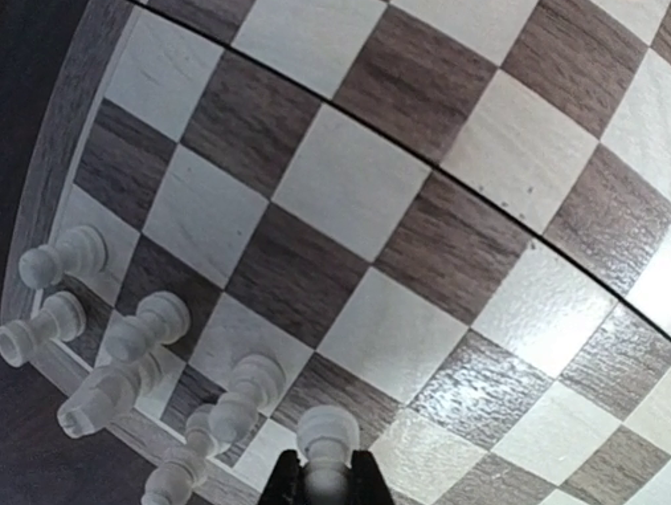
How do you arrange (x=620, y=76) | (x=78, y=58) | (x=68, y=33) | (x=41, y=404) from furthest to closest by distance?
1. (x=41, y=404)
2. (x=68, y=33)
3. (x=78, y=58)
4. (x=620, y=76)

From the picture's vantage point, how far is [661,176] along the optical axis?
9.3 cm

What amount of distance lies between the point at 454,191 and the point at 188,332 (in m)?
0.09

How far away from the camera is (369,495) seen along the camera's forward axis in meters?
0.07

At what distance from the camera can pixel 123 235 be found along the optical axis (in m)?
0.12

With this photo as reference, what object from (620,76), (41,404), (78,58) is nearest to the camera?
(620,76)

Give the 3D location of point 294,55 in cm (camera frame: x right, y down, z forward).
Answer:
(-1.0, -4.9, 10.3)

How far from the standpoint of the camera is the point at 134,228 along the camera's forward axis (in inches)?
4.85

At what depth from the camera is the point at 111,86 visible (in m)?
0.11

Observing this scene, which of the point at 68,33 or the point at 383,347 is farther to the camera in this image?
the point at 68,33

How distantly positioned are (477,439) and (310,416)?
2.05 inches

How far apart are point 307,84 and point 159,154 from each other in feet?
0.15

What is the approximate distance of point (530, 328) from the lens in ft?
0.36

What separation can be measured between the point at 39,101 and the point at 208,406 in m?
0.14

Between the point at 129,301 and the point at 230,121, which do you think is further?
the point at 129,301

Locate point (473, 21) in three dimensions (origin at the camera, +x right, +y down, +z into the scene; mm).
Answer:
(33, -54, 93)

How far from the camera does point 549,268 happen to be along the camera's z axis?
4.09 inches

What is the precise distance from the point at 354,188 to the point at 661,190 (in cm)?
8.1

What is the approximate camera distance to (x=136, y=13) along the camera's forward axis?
0.350ft

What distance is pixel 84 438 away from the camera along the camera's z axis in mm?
189

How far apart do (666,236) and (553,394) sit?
0.174 feet

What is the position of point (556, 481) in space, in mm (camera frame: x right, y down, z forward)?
(71, 73, 119)

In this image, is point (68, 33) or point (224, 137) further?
point (68, 33)
